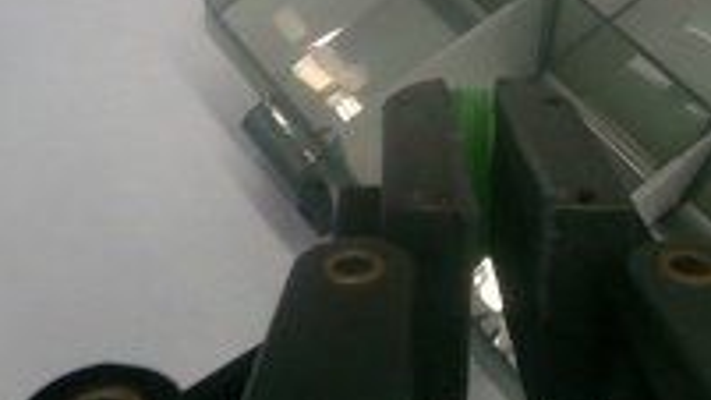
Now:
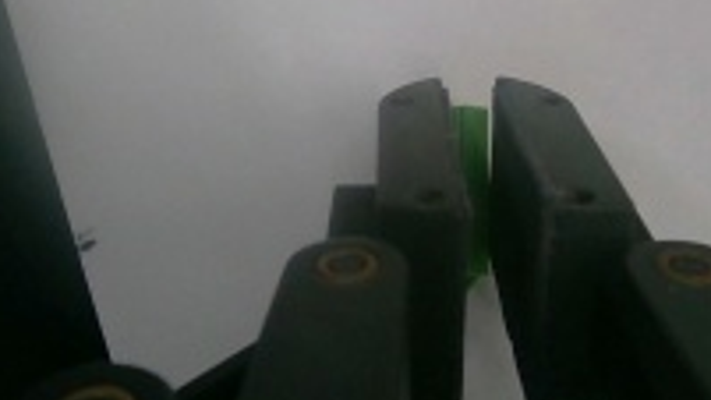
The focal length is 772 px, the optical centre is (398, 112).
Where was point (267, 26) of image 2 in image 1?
out of view
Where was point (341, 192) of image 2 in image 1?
on the gripper
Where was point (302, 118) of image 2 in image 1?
out of view
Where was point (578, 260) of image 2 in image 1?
on the gripper
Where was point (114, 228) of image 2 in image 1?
out of view
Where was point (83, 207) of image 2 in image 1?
out of view
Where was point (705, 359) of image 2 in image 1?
on the gripper
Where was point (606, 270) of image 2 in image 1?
on the gripper
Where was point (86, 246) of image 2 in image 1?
out of view
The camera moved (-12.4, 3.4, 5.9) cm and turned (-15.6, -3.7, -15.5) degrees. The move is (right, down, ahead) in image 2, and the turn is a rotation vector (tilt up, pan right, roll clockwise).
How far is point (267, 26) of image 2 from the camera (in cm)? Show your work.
In image 1: out of view, so can't triangulate
Estimated depth ≈ 13.2 cm
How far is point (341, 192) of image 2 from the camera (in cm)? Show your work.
In image 1: it moves with the camera, so can't triangulate
Estimated depth ≈ 9.0 cm
